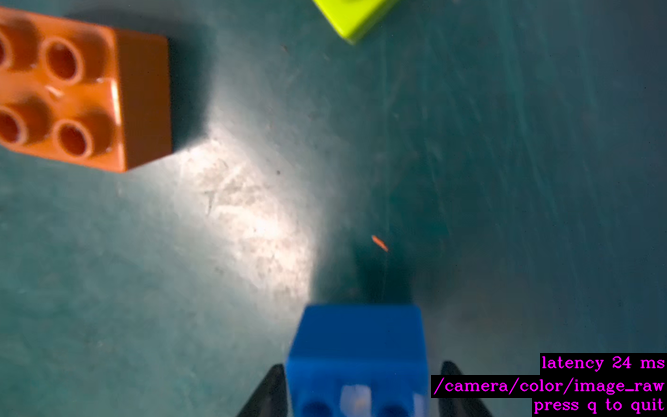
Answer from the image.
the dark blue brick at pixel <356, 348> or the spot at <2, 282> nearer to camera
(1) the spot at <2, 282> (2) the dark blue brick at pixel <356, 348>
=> 2
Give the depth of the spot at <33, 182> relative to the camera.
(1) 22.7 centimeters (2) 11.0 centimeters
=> 2
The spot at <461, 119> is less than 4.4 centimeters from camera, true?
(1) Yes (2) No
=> 2
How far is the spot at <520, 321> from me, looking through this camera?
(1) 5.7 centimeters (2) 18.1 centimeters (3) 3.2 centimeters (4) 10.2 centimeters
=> 4
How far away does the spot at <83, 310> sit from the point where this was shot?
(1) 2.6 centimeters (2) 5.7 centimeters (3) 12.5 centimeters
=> 3
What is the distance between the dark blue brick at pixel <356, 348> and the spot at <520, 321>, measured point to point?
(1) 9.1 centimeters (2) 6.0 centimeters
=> 2
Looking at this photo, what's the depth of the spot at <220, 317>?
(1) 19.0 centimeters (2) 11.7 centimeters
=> 2
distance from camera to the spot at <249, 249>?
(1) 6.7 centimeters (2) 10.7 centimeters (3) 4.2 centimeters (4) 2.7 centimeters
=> 2
